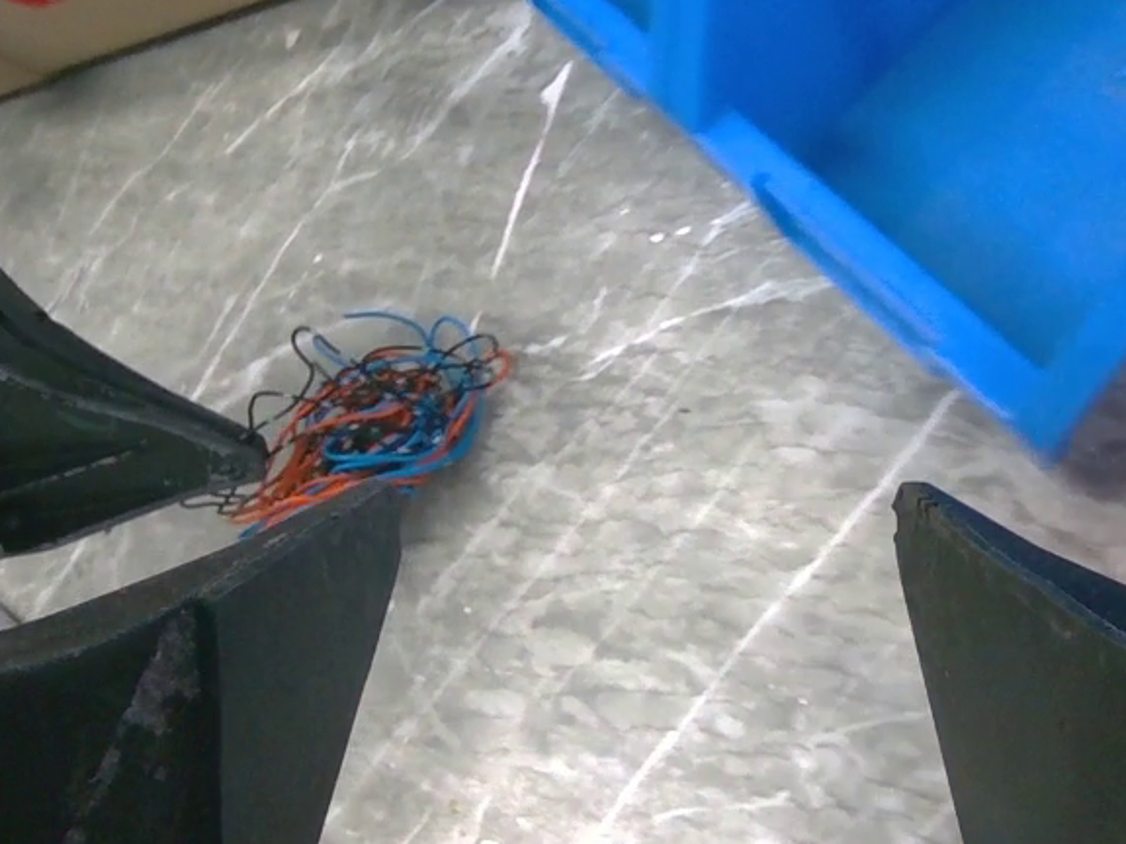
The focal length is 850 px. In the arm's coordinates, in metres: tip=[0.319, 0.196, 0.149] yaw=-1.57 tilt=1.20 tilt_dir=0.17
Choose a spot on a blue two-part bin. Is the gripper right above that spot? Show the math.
Blue two-part bin: pixel (1023, 112)
Going straight down, the gripper lands at: (829, 568)
Gap right in the picture ~ 0.075 m
Gap up in the picture ~ 0.145 m
Picture right, in the arm's axes = (cos(yaw), sin(yaw)) = (cos(-1.57), sin(-1.57)) = (0.001, -1.000)
Picture up, in the arm's axes = (-sin(yaw), cos(yaw)) = (1.000, 0.001)
Move = gap right * picture right + gap up * picture up = 0.075 * (0.001, -1.000) + 0.145 * (1.000, 0.001) = (0.145, -0.075) m
New position = tip + move = (0.319, 0.196) + (0.145, -0.075) = (0.464, 0.121) m
Distance to move = sqrt(0.145**2 + (-0.075)**2) = 0.163 m
Lined up (within 0.02 m)? 0.163 >= 0.02, so no
